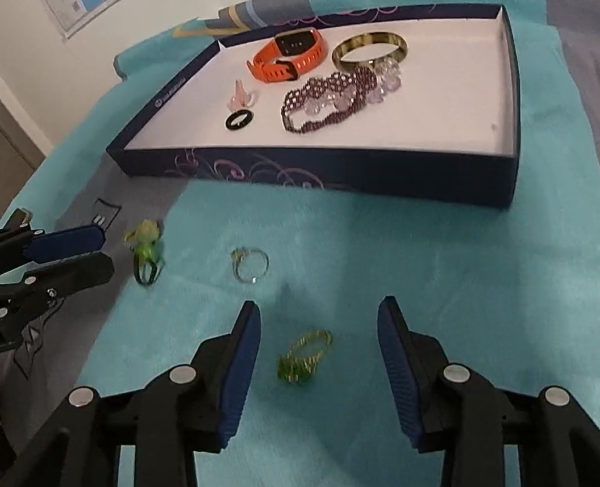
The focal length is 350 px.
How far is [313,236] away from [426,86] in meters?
0.13

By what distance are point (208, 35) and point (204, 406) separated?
0.49 metres

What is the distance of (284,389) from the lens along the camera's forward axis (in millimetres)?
129

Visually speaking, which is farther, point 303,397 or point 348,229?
point 348,229

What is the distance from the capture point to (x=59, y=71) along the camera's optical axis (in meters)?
0.69

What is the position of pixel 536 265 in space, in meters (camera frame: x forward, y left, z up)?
(0.116, -0.094, -0.010)

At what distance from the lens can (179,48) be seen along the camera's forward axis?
453 mm

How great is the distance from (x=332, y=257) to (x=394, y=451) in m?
0.09

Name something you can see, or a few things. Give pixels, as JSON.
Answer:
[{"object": "silver ring", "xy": [250, 265]}, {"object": "gold-green ring", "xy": [305, 355]}, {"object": "gold bangle", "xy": [369, 51]}, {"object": "green flower ring", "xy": [146, 254]}, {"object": "purple beaded bracelet", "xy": [327, 97]}, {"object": "black ring", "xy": [240, 120]}]

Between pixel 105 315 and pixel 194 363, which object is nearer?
pixel 194 363

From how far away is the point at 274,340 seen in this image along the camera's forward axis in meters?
0.14

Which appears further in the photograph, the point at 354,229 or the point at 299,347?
the point at 354,229

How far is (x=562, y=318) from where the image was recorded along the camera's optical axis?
10.0cm

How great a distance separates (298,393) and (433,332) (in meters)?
0.06

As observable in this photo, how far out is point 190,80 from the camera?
31.8 centimetres

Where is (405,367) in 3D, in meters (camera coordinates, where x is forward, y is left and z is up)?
(0.084, -0.027, -0.033)

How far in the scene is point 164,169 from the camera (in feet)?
0.79

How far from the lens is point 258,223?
186 millimetres
